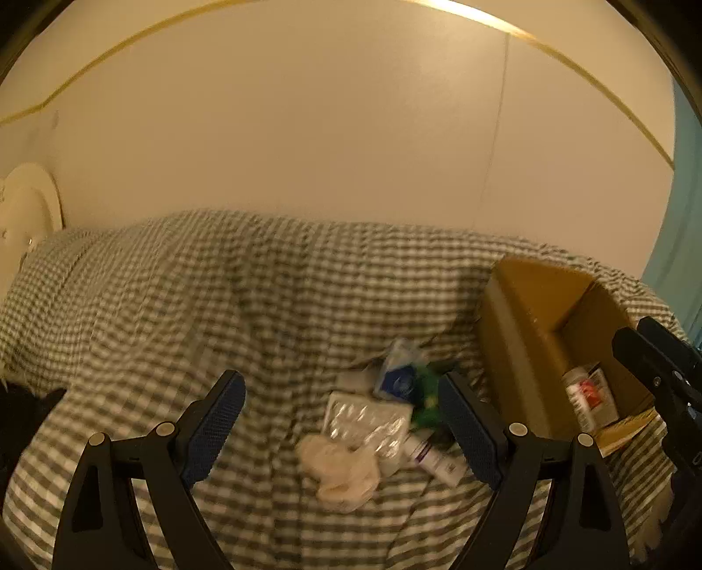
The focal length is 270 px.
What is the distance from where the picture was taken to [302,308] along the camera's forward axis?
1.259 ft

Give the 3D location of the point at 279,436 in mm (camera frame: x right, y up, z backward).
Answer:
(-67, -149, -260)

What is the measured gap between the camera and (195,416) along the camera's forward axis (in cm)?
7.4

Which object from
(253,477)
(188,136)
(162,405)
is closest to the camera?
(162,405)

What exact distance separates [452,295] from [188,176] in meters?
0.55

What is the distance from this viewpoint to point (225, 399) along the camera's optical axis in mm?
89

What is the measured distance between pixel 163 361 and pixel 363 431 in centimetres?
22.2

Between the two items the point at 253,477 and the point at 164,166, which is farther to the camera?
the point at 164,166

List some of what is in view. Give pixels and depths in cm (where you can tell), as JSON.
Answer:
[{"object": "open cardboard box", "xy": [527, 333], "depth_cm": 24.3}, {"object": "crumpled cream tissue", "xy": [340, 472], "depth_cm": 21.3}, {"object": "blue-and-white packet", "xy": [402, 373], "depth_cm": 29.4}, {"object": "clear blister pack", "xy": [369, 423]}, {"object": "grey-checked bedspread", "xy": [176, 307], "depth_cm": 29.4}, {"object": "purple band", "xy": [432, 458]}]

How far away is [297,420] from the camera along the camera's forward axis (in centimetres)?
28.8

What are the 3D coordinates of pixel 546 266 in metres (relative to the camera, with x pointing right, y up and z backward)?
(0.308, 0.049, -0.320)

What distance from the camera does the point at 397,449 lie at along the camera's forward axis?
10.01 inches

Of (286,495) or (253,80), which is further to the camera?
(253,80)

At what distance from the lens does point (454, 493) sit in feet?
0.71

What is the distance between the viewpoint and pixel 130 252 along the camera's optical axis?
39.2 centimetres

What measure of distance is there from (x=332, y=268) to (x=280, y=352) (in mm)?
149

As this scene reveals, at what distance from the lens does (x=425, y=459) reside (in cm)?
24.4

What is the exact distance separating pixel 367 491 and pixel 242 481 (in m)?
0.12
